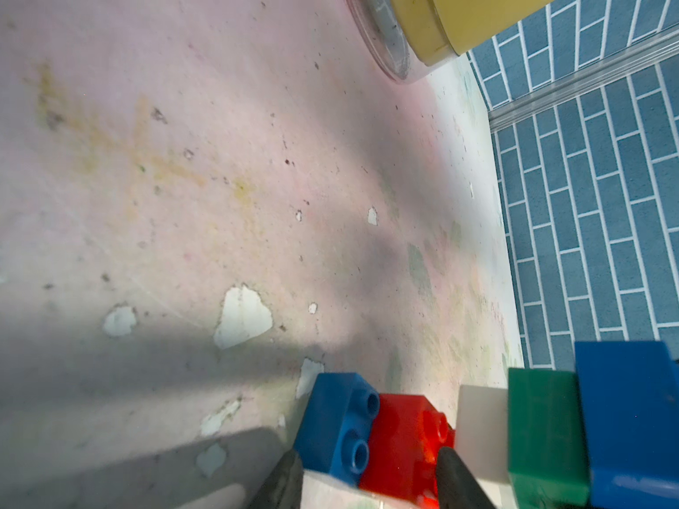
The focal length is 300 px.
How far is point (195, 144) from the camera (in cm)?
8.6
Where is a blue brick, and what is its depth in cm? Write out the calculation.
Position in the image: (331, 439)
Endpoints: (304, 412), (369, 435)
Size in pixels = √((369 - 304)² + (435 - 412)²) = 69 px
Actual size ≈ 2.3 cm
Distance = focal length · actual size / size in pixels = 300 · 2.3 / 69 = 10.0 cm
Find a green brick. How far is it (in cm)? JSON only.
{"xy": [559, 457], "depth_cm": 8.3}
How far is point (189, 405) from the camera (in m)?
0.08
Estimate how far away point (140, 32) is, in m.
0.08
